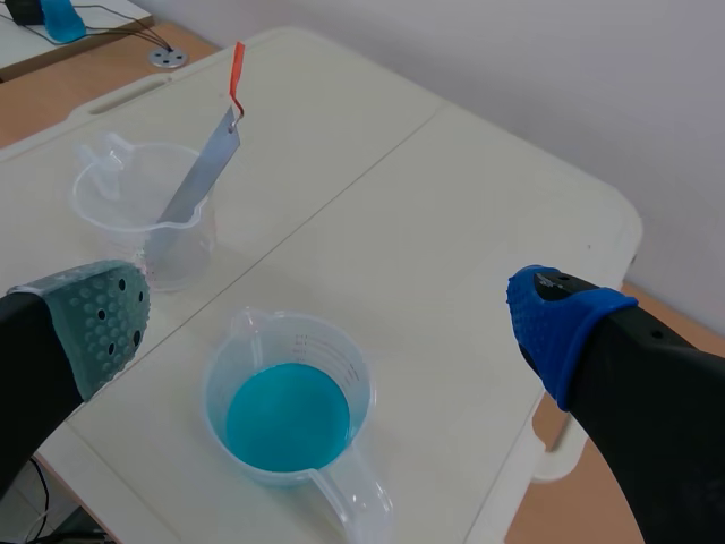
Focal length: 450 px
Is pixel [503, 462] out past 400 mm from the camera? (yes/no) no
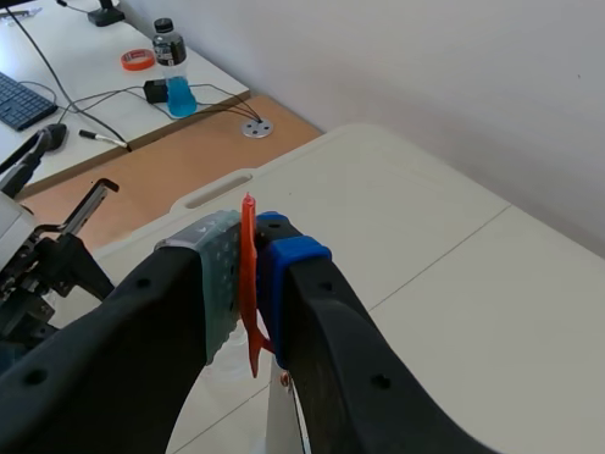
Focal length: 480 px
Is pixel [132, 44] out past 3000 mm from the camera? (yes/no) no
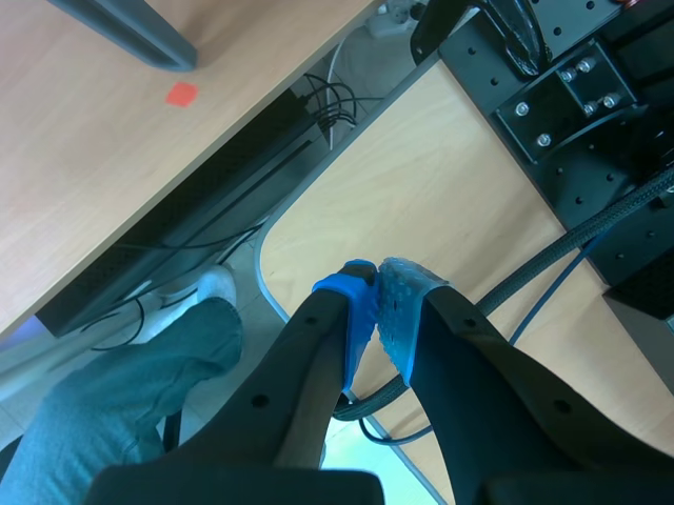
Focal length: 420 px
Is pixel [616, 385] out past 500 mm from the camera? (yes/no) no
